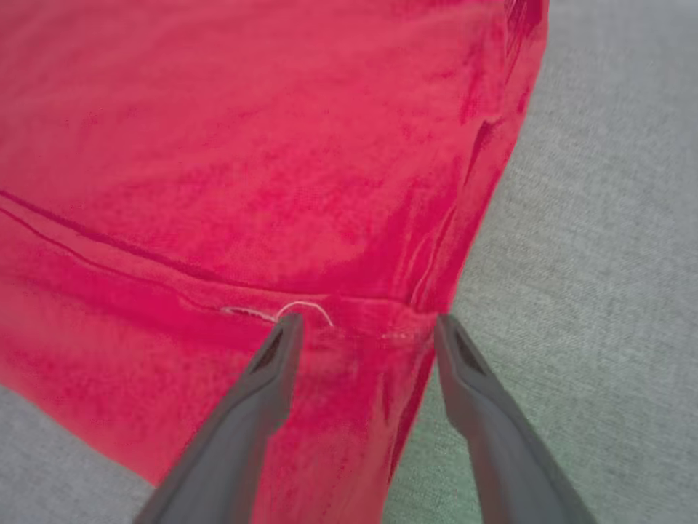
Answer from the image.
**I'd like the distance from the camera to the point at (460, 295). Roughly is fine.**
5 in.

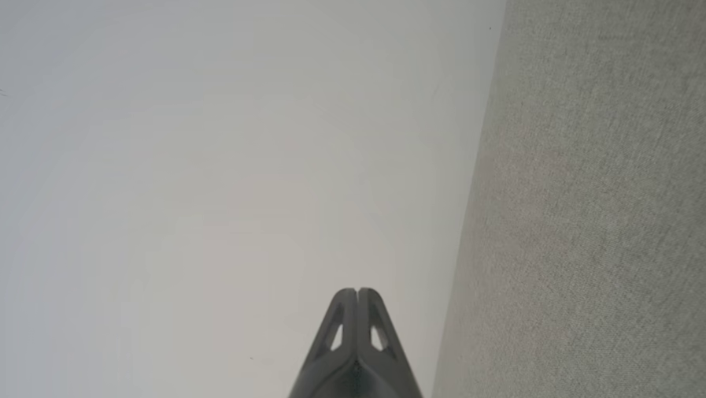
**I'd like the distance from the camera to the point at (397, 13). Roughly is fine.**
20 in.

